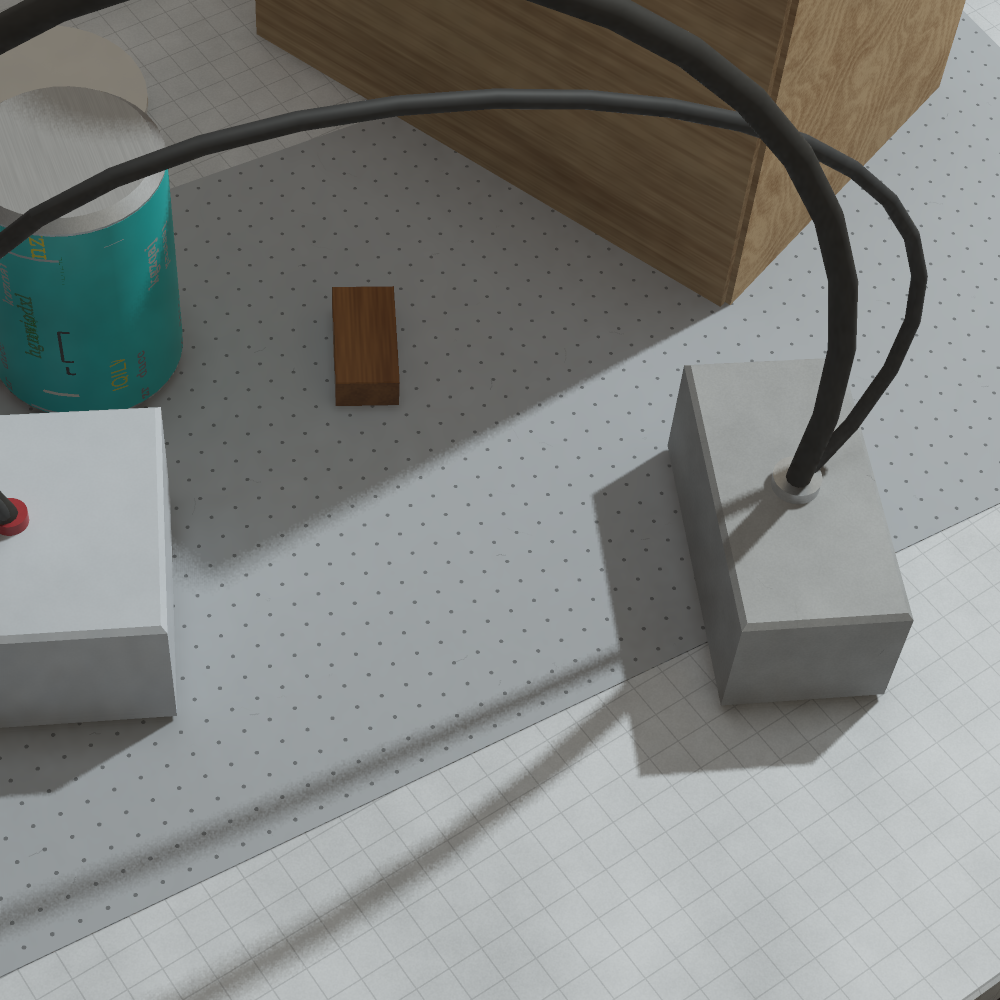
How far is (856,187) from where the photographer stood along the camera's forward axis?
92.0 cm

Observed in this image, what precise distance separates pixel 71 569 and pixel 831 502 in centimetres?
26.5

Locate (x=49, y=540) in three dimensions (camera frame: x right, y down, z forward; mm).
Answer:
(-152, 14, 715)

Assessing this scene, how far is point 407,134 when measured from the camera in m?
0.922

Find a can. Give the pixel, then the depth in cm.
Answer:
(87,262), 74.6 cm

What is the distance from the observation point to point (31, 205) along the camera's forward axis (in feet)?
2.407

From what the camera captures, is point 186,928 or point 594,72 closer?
point 186,928

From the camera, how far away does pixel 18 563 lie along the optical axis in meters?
0.709

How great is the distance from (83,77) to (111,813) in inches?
14.18

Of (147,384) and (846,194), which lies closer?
(147,384)

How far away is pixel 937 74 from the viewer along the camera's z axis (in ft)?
3.111

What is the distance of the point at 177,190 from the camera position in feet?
2.932

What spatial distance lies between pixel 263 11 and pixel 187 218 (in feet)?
0.382

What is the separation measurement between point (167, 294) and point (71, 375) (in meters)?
0.047

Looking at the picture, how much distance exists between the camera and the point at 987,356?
0.867 m

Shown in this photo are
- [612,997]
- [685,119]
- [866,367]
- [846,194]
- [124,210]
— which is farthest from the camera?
[846,194]

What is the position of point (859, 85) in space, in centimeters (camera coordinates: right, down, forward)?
(14.6, -16.8, 85.9)

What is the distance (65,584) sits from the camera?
2.313ft
